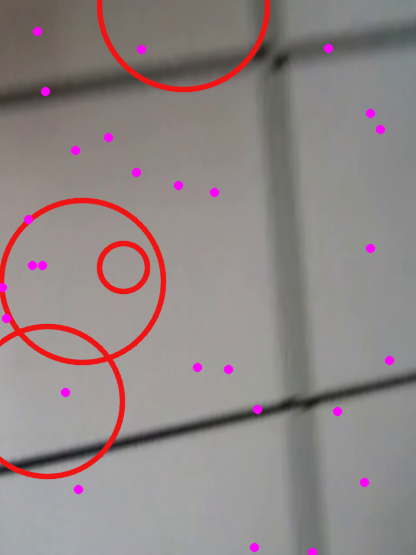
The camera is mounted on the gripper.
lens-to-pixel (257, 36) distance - 174 mm
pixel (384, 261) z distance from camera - 205 mm
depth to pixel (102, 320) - 189 mm
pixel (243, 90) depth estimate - 178 mm
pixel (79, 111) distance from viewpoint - 169 mm
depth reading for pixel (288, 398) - 213 mm
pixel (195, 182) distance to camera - 183 mm
